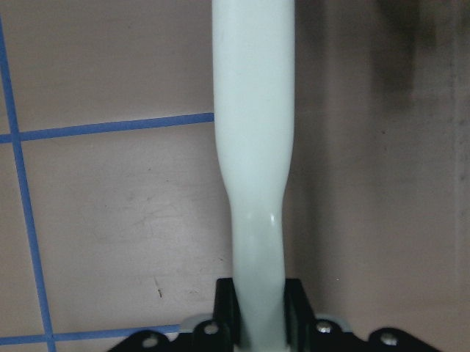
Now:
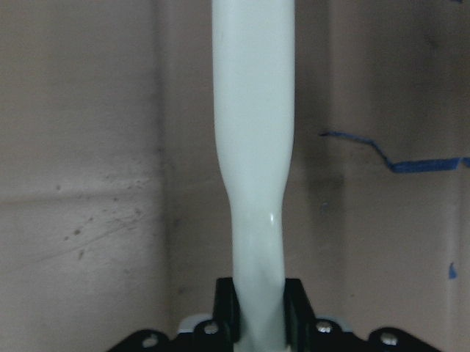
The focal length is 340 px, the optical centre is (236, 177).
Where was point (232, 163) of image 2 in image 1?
moved
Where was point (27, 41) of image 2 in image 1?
out of view
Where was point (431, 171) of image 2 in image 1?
out of view
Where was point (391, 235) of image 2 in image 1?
out of view
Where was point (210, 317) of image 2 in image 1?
on the gripper
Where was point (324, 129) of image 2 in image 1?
out of view
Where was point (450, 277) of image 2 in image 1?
out of view
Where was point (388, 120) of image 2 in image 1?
out of view
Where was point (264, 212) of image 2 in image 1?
moved
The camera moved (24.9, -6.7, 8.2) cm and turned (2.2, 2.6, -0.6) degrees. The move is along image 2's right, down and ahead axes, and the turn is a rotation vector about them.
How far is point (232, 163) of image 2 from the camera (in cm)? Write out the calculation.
Match in image 1: it moved, so can't triangulate
Estimated depth: about 15.2 cm
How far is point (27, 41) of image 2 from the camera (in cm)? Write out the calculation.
Match in image 1: out of view, so can't triangulate
Estimated depth: about 27.9 cm
